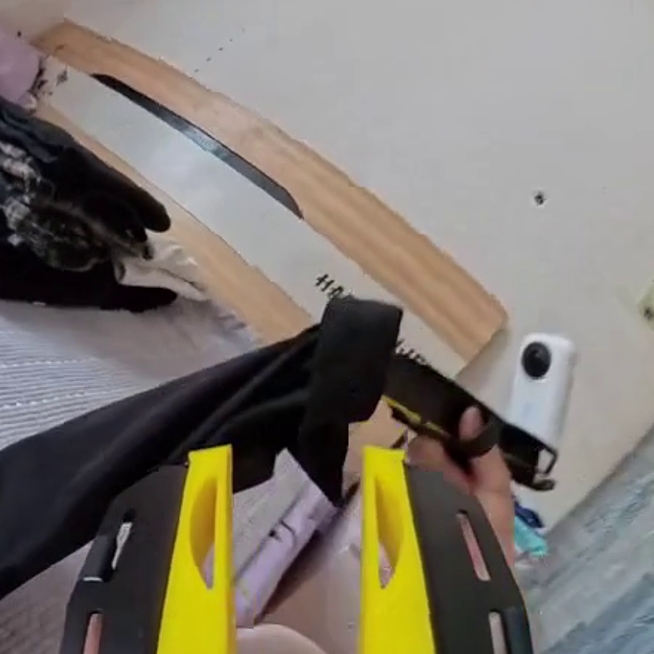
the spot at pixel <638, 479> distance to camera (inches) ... 41.4
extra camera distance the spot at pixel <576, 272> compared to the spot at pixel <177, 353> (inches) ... 8.7
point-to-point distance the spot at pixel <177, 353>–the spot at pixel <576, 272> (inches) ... 39.8
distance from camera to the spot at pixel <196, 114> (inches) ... 47.8
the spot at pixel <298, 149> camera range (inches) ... 45.7
